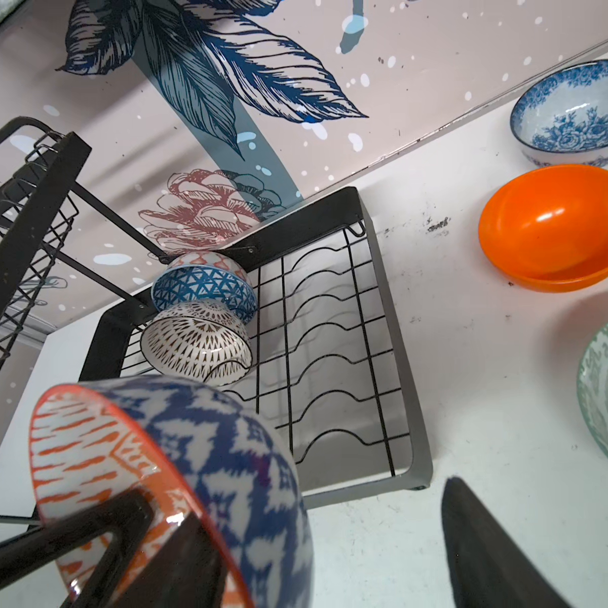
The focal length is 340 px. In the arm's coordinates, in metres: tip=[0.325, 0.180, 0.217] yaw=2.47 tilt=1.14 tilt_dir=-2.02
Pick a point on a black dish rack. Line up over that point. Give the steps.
Black dish rack: pixel (28, 210)
Spot straight below the gripper: (461, 538)
Gap right in the picture ≈ -0.221 m
Gap up in the picture ≈ 0.170 m
Picture right, in the arm's axes = (cos(yaw), sin(yaw)) = (cos(2.47), sin(2.47)) = (-0.783, 0.622)
Picture up, in the arm's axes = (-sin(yaw), cos(yaw)) = (-0.622, -0.783)
Move = gap right × picture right + gap up × picture up = -0.221 × (-0.783, 0.622) + 0.170 × (-0.622, -0.783) = (0.067, -0.271) m
New position = tip + move = (0.325, 0.180) + (0.067, -0.271) = (0.392, -0.091) m
Distance to move = √(0.067² + (-0.271)²) = 0.279 m
Already lined up (within 0.02 m)? 0.279 ≥ 0.02, so no
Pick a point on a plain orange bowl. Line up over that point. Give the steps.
Plain orange bowl: pixel (565, 220)
Spot straight below the gripper: (461, 538)
Gap right in the picture ≈ 0.135 m
Gap up in the picture ≈ 0.212 m
Picture right, in the arm's axes = (cos(yaw), sin(yaw)) = (cos(2.47), sin(2.47)) = (-0.783, 0.622)
Picture up, in the arm's axes = (-sin(yaw), cos(yaw)) = (-0.622, -0.783)
Move = gap right × picture right + gap up × picture up = 0.135 × (-0.783, 0.622) + 0.212 × (-0.622, -0.783) = (-0.238, -0.082) m
New position = tip + move = (0.325, 0.180) + (-0.238, -0.082) = (0.087, 0.098) m
Distance to move = √((-0.238)² + (-0.082)²) = 0.252 m
Already lined up (within 0.02 m)? 0.252 ≥ 0.02, so no
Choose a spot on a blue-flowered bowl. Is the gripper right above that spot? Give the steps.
Blue-flowered bowl: pixel (581, 117)
Spot straight below the gripper: (461, 538)
Gap right in the picture ≈ 0.194 m
Gap up in the picture ≈ 0.339 m
Picture right, in the arm's axes = (cos(yaw), sin(yaw)) = (cos(2.47), sin(2.47)) = (-0.783, 0.622)
Picture up, in the arm's axes = (-sin(yaw), cos(yaw)) = (-0.622, -0.783)
Move = gap right × picture right + gap up × picture up = 0.194 × (-0.783, 0.622) + 0.339 × (-0.622, -0.783) = (-0.363, -0.145) m
New position = tip + move = (0.325, 0.180) + (-0.363, -0.145) = (-0.038, 0.035) m
Distance to move = √((-0.363)² + (-0.145)²) = 0.391 m
Lined up (within 0.02 m)? 0.391 ≥ 0.02, so no
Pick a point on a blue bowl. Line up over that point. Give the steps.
Blue bowl: pixel (196, 281)
Spot straight below the gripper: (461, 538)
Gap right in the picture ≈ -0.219 m
Gap up in the picture ≈ 0.216 m
Picture right, in the arm's axes = (cos(yaw), sin(yaw)) = (cos(2.47), sin(2.47)) = (-0.783, 0.622)
Picture up, in the arm's axes = (-sin(yaw), cos(yaw)) = (-0.622, -0.783)
Move = gap right × picture right + gap up × picture up = -0.219 × (-0.783, 0.622) + 0.216 × (-0.622, -0.783) = (0.037, -0.305) m
New position = tip + move = (0.325, 0.180) + (0.037, -0.305) = (0.362, -0.125) m
Distance to move = √(0.037² + (-0.305)²) = 0.307 m
Already lined up (within 0.02 m)? 0.307 ≥ 0.02, so no
